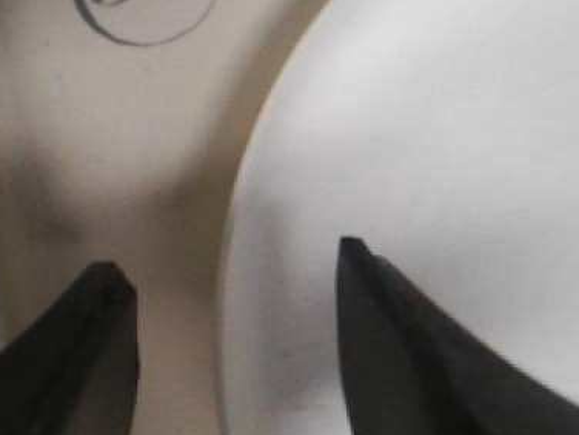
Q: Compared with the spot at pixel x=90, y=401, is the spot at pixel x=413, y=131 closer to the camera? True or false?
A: false
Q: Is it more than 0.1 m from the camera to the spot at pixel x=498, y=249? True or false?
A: true
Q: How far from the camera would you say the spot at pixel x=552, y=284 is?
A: 0.174 m
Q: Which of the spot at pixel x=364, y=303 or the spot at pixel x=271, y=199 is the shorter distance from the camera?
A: the spot at pixel x=364, y=303
